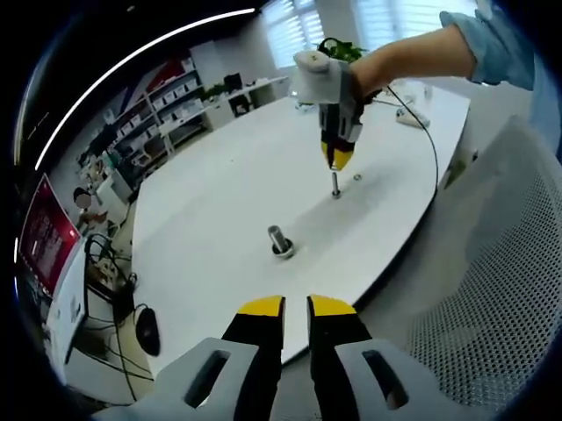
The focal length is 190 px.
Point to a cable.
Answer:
(428, 133)

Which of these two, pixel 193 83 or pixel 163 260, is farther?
pixel 193 83

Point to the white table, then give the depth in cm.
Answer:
(228, 194), 50.2 cm

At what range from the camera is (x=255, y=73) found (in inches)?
155.25

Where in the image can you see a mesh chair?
(492,289)

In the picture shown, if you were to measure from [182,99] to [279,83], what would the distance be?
10.277ft

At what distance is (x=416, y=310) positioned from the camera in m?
0.20

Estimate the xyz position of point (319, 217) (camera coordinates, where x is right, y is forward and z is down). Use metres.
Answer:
(0.052, 0.367, 0.007)

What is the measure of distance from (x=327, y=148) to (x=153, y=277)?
51.2 cm

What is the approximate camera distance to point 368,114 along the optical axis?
0.69 metres

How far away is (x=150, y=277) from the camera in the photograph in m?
0.36

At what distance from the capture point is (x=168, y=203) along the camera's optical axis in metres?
0.58

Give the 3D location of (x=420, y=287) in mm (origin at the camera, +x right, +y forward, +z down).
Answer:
(199, 224, 114)

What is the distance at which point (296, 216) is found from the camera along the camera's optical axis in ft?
1.26

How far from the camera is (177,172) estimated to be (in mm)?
753

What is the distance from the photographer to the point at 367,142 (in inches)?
20.52

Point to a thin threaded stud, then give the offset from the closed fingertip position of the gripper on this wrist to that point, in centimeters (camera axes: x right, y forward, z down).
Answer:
(335, 182), offset (9.0, 25.4, -11.6)

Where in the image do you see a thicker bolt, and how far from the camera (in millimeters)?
(277, 239), 292 millimeters

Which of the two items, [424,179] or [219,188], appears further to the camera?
[219,188]

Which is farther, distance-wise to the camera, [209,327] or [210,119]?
[210,119]

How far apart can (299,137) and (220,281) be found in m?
0.55

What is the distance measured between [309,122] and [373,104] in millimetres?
384
